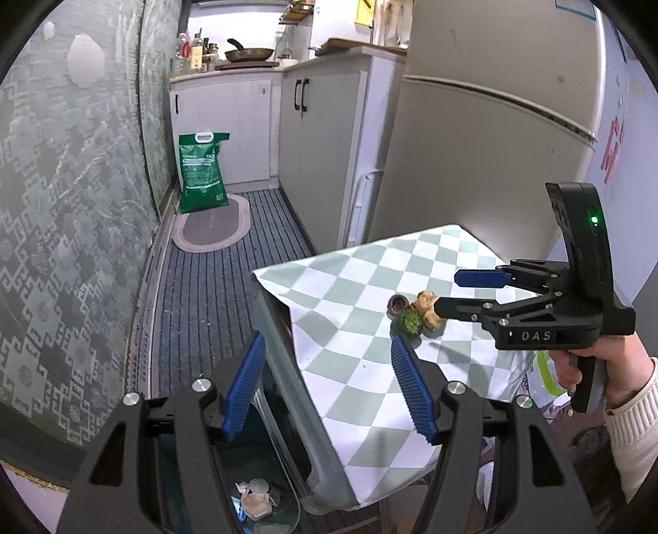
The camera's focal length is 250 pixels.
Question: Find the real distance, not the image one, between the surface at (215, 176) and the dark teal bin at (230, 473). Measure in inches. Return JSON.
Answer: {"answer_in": 49.4}

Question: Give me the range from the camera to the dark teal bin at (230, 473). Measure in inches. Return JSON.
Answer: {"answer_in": 15.4}

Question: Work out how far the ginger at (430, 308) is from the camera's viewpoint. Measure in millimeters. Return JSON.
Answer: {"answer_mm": 211}

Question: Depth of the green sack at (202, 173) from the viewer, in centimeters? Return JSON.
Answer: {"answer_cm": 109.6}

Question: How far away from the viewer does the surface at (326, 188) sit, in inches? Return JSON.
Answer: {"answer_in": 28.8}

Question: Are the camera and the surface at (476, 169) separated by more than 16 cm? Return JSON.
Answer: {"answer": true}

